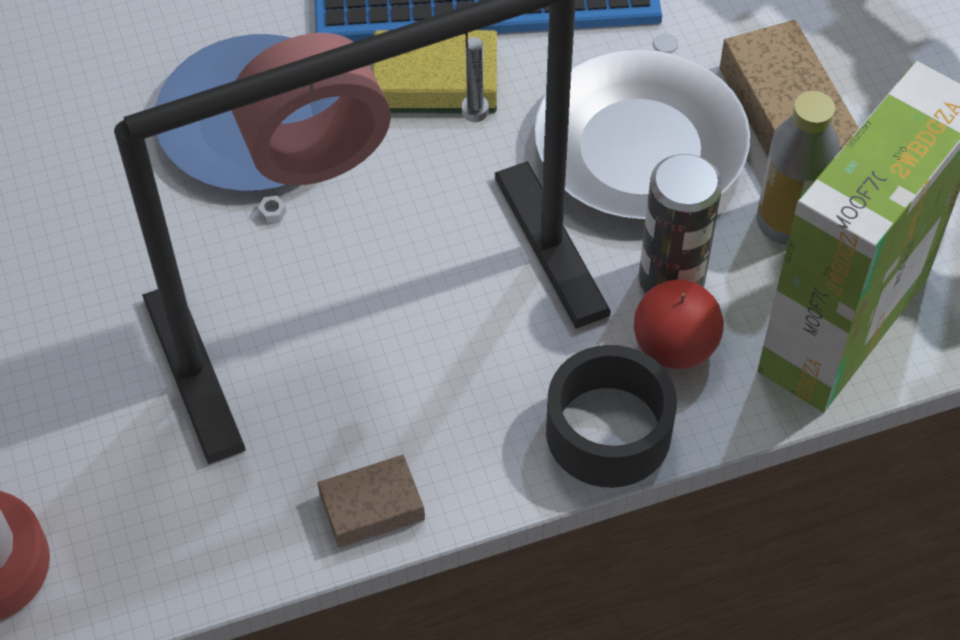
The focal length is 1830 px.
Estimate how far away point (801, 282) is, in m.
1.28
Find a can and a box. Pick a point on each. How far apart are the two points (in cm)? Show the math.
Can: pixel (679, 221), depth ≈ 133.9 cm
Box: pixel (371, 501), depth ≈ 132.4 cm
Gap in the image plane ≈ 30.4 cm
Depth gap = 133.9 − 132.4 = 1.5 cm
Distance = √(gap in the image plane² + depth gap²) = √(30.4² + 1.5²) = 30.4 cm
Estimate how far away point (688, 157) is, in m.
1.35
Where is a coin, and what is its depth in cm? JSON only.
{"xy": [666, 43], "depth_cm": 158.2}
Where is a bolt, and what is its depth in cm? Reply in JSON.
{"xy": [474, 83], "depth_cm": 125.0}
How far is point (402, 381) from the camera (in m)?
1.40
